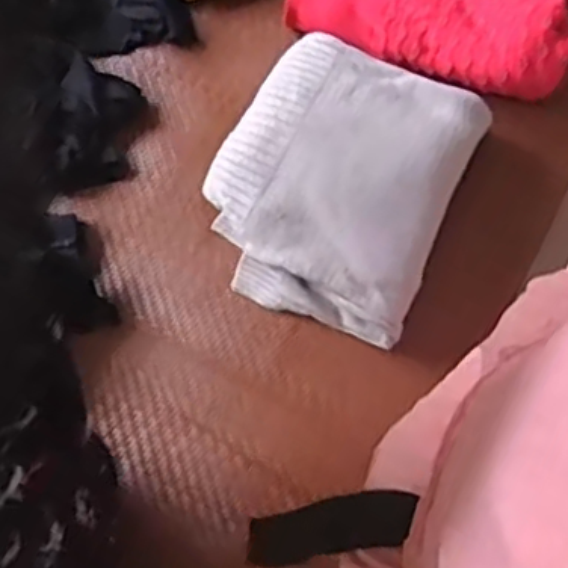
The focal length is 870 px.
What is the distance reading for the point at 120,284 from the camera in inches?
35.04

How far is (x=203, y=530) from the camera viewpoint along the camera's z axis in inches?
32.00

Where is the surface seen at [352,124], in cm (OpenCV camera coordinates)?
(6.5, -15.1, 80.8)

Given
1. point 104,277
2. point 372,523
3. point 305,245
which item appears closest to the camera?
point 372,523

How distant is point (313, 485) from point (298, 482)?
14 millimetres

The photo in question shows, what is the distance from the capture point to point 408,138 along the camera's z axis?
80.9 centimetres

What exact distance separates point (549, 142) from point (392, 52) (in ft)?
0.63

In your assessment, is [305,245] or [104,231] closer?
[305,245]

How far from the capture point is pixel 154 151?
907mm

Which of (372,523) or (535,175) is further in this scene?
(535,175)

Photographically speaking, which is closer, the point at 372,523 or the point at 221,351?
the point at 372,523

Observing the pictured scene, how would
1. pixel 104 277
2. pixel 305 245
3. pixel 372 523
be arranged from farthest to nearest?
pixel 104 277
pixel 305 245
pixel 372 523

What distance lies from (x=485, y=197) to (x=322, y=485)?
0.33m

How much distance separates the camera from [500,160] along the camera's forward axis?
89.4cm

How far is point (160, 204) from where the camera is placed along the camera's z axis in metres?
0.90

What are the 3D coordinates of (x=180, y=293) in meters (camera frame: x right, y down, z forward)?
(-0.103, 0.008, 0.886)

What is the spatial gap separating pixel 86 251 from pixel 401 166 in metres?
0.33

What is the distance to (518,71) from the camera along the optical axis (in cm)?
84.2

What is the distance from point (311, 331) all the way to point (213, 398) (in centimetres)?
11.2

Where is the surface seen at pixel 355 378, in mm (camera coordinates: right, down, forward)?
(69, 89, 838)

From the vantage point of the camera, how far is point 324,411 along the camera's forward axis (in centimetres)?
83.5

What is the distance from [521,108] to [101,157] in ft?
1.44

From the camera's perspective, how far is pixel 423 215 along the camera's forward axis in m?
0.81
